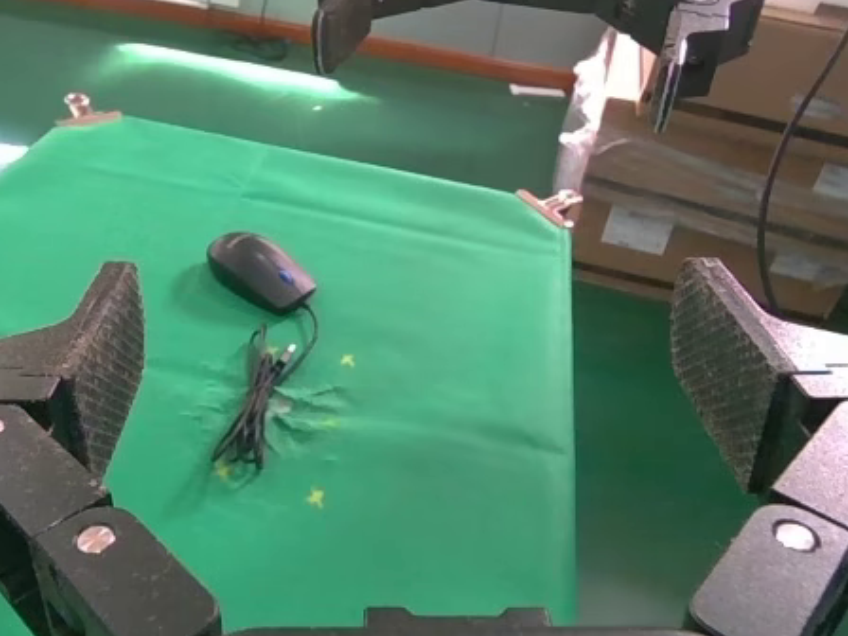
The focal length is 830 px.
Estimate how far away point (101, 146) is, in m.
0.912
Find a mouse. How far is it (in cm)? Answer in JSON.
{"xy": [262, 271], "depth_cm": 71.3}
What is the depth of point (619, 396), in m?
1.752
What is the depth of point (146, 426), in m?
0.586
